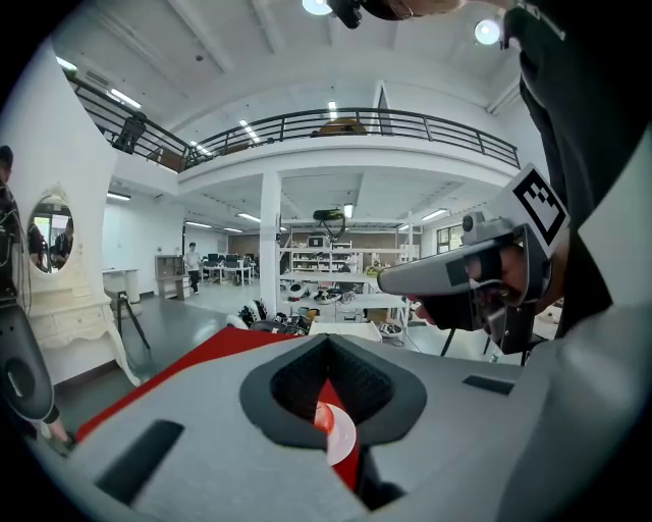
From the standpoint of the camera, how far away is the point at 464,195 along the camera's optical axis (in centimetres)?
296.2

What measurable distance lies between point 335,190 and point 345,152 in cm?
150.8

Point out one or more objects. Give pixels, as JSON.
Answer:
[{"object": "apple", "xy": [321, 416]}]

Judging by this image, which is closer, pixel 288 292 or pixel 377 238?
pixel 288 292

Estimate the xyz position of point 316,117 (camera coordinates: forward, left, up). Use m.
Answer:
(2.376, 0.201, 2.768)

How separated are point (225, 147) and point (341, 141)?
245.5cm

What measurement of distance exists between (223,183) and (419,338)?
3.987 metres

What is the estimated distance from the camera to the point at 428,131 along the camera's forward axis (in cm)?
197.1

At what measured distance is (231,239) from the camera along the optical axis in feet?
21.053

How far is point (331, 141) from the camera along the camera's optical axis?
6.251ft

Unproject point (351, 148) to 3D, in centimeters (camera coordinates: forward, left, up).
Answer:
(196.4, -37.3, 163.4)

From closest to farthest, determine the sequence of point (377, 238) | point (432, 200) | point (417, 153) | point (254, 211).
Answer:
point (417, 153), point (432, 200), point (254, 211), point (377, 238)

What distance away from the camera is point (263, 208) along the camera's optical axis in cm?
218.4

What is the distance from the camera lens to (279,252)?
237.5 cm

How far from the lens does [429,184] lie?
2.737m

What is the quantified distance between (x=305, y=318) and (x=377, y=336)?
187.6cm

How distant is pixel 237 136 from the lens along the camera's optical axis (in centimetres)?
239.8

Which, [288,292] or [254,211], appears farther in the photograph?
[254,211]
